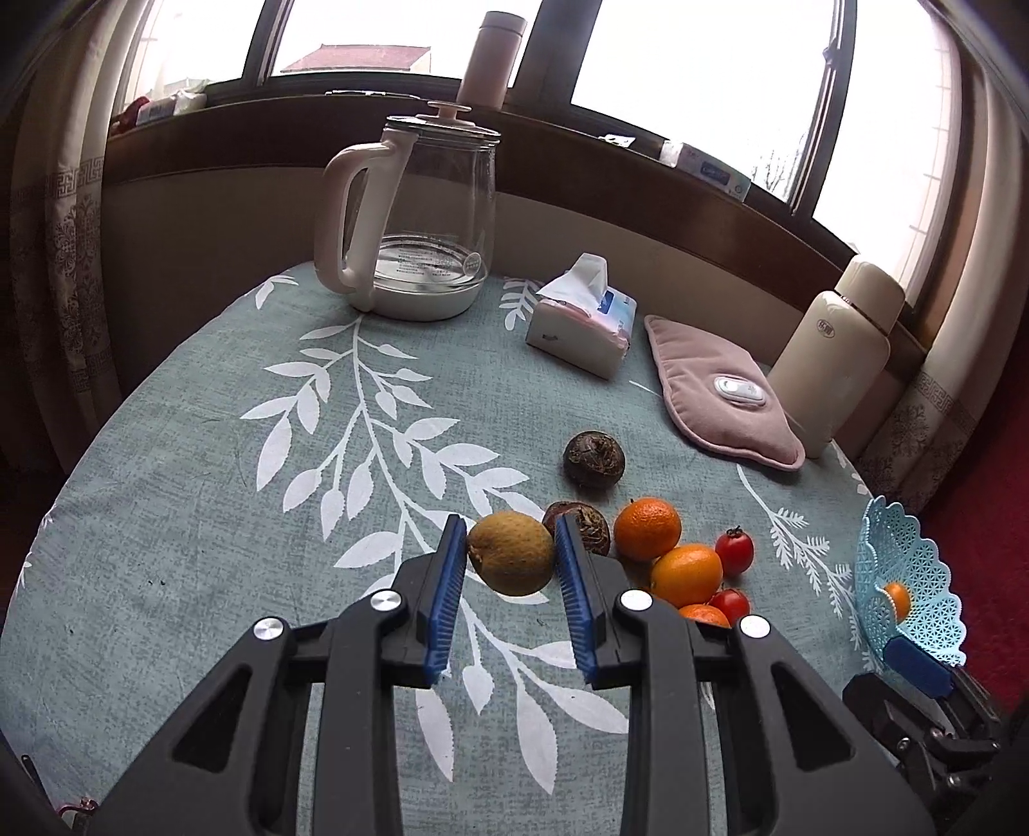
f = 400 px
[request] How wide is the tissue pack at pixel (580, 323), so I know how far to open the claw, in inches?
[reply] 3.8 in
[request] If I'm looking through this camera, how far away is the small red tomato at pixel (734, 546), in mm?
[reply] 219 mm
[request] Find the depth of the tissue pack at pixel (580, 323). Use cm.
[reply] 34.6 cm
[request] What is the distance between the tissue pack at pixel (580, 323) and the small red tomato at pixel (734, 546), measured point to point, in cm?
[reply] 22.8 cm
